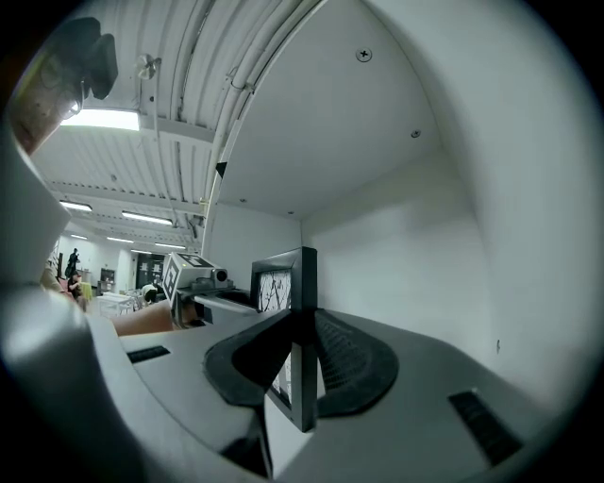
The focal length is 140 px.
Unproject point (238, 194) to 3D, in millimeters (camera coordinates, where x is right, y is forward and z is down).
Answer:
(-143, 294, -101)

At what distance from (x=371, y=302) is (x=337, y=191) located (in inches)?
9.47

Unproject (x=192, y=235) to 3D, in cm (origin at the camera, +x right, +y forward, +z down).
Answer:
(-321.6, 358.6, -14.0)

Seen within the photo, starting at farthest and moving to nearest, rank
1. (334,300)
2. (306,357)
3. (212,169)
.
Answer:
(212,169), (334,300), (306,357)

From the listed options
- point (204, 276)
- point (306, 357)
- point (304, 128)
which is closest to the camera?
point (306, 357)

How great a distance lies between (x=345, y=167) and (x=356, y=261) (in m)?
0.184

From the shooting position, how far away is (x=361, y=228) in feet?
0.915

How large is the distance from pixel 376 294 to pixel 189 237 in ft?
16.529

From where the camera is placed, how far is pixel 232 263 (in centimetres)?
30.6

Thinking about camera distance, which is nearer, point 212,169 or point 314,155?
point 314,155

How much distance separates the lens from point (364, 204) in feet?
0.904

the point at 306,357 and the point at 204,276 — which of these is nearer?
the point at 306,357

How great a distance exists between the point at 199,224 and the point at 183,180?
4.755 feet

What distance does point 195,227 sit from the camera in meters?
3.236

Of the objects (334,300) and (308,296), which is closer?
(308,296)

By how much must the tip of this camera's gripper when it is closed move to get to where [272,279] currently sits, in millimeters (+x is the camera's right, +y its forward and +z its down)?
(-23, 28, -14)

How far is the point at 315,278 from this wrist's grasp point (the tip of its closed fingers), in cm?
2.9

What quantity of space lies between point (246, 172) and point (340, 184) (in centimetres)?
18.2

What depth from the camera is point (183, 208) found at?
255.9 cm

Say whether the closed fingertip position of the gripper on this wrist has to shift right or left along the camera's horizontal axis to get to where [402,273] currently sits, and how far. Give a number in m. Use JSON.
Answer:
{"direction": "right", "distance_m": 0.174}

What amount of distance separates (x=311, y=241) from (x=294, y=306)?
0.984ft

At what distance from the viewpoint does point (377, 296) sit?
238mm

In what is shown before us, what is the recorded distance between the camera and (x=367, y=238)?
26.8cm

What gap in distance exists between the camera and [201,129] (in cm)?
114.9

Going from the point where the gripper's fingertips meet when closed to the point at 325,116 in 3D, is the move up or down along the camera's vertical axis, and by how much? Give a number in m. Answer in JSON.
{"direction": "up", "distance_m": 0.202}

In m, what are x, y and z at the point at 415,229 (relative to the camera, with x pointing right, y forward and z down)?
(0.183, 0.196, -0.017)

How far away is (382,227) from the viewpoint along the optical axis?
0.800ft
